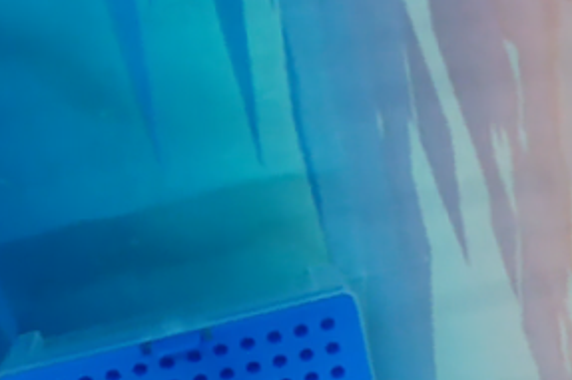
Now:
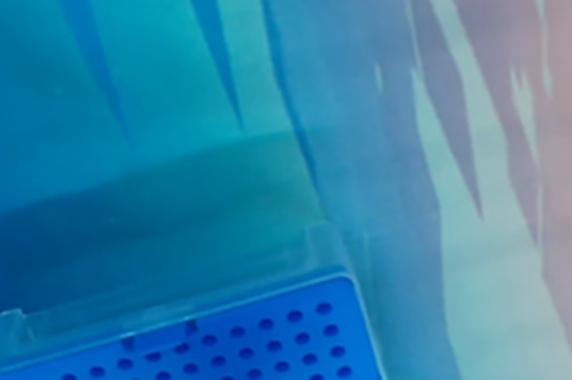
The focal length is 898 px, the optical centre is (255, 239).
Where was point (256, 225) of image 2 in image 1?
[265, 257]
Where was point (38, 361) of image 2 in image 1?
[59, 360]
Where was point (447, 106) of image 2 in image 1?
[438, 155]
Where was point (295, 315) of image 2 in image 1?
[302, 329]
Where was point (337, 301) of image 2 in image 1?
[340, 317]
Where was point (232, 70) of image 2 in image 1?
[255, 109]
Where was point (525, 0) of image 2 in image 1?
[504, 66]
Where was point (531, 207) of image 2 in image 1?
[511, 258]
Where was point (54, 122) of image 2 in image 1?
[96, 144]
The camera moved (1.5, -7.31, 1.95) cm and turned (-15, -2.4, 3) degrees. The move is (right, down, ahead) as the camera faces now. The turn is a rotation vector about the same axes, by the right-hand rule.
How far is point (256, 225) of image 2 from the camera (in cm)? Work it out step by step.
Same point in image 1: (265, 257)
Lens distortion: small
With the camera's turn undone = (265, 257) rotated by (15, 2.4, -3) degrees = (298, 16)
Parallax in y = 16 - 225 = -209 px
Pixels from centre = 16 - 239 = -223 px
Depth = (focal length · move down - pixels from centre · move ahead) / parallax = (898 · (-7.31) - (-223) · 1.95) / (-209) = (-6564.38 - (-434.85)) / (-209) = -6129.53 / (-209) = 29.3 cm
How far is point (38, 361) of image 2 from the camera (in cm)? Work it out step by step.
Same point in image 1: (59, 360)
Lens distortion: small
With the camera's turn undone = (59, 360) rotated by (15, 2.4, -3) degrees = (99, 133)
Parallax in y = 133 - 361 = -228 px
Pixels from centre = 133 - 239 = -106 px
Depth = (focal length · move down - pixels from centre · move ahead) / parallax = (898 · (-7.31) - (-106) · 1.95) / (-228) = (-6564.38 - (-206.7)) / (-228) = -6357.68 / (-228) = 27.9 cm
